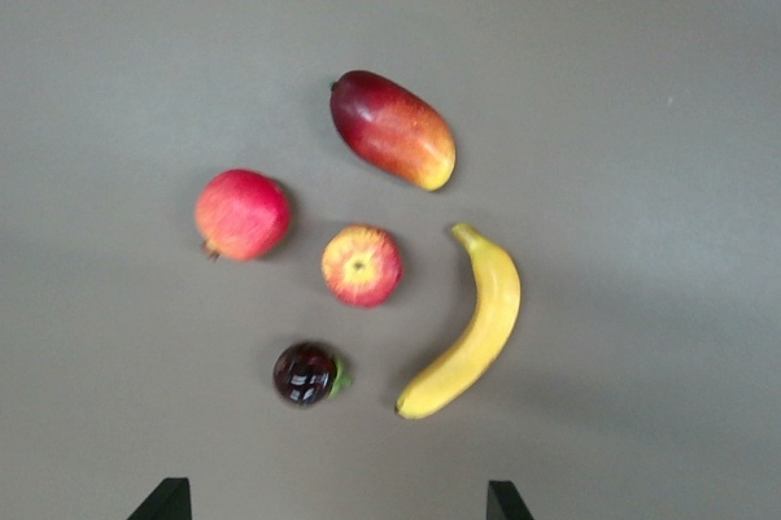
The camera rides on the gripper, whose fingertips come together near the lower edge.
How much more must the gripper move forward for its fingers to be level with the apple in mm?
264
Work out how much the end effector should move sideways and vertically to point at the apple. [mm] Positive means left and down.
-4, -81
